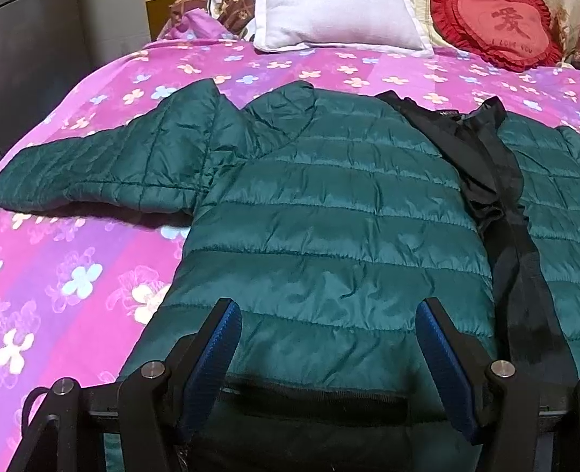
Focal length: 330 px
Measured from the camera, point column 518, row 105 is 43 centimeters away.
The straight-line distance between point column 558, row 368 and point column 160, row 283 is 27 centimeters.
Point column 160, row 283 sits 23 centimeters from the camera.
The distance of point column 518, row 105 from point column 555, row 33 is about 63 centimeters.
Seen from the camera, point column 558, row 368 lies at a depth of 13 centimeters.
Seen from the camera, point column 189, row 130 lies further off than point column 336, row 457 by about 15 centimeters.
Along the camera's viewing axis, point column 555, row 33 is 64 centimeters out.
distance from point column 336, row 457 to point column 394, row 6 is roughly 83 centimeters
